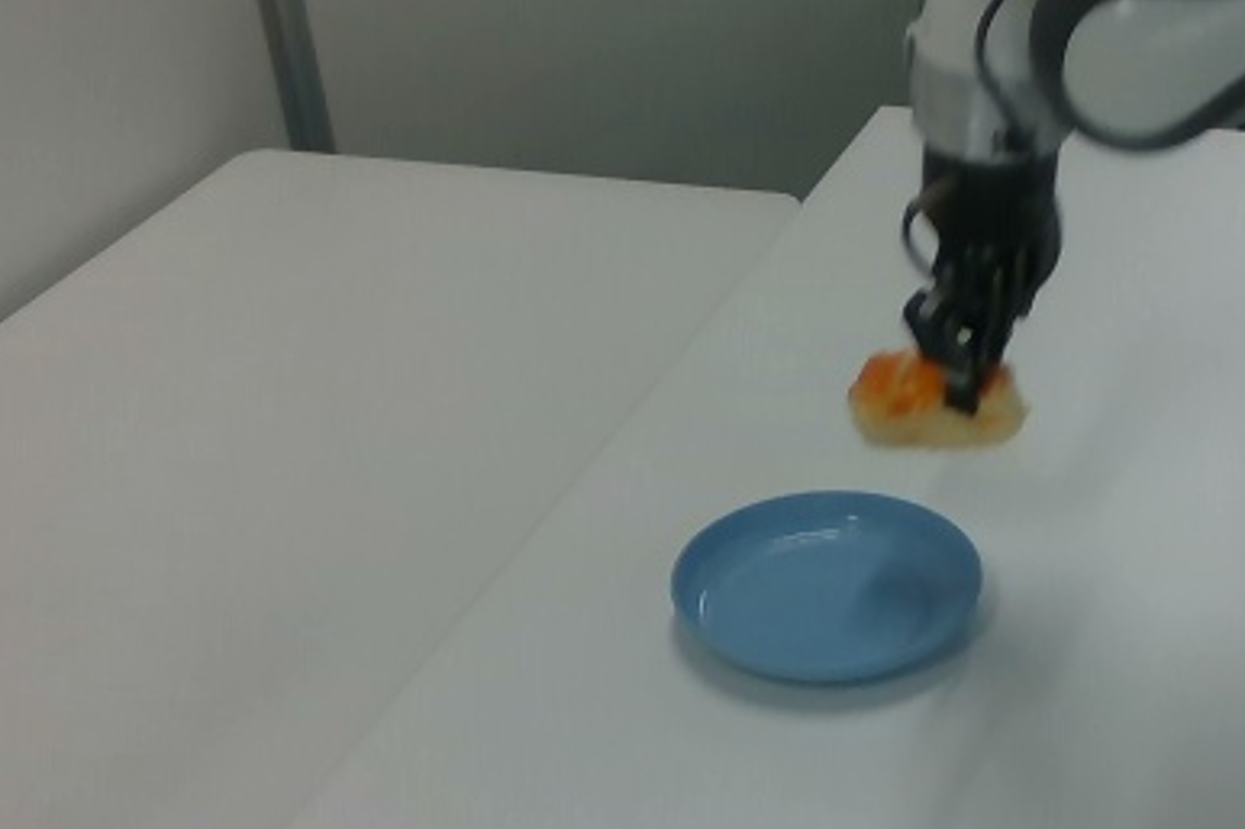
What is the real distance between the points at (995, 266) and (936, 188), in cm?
6.0
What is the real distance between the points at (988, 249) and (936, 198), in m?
0.046
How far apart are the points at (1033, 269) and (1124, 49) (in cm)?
28.7
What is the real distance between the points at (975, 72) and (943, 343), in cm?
15.7
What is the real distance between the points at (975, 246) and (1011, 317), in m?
0.088
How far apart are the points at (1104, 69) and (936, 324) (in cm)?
22.6
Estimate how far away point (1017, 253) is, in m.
1.116
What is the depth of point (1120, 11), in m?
0.871
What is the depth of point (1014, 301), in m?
1.139
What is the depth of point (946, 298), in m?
1.095
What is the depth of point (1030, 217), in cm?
106.9
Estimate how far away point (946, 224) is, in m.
1.077
